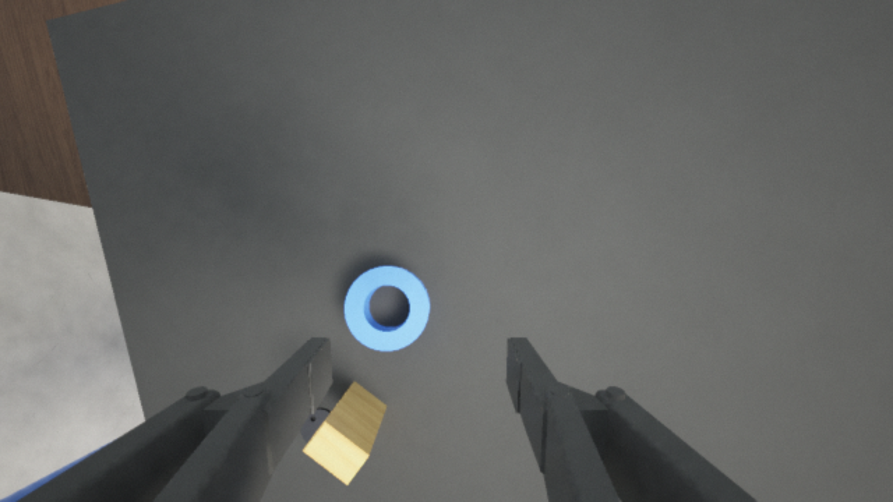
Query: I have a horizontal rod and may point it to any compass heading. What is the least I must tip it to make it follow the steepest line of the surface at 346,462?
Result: About 0 deg
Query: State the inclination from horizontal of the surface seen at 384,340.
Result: About 0 deg
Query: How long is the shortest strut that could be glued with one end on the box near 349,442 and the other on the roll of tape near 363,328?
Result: About 1.2 inches
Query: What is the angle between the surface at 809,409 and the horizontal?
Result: About 0 deg
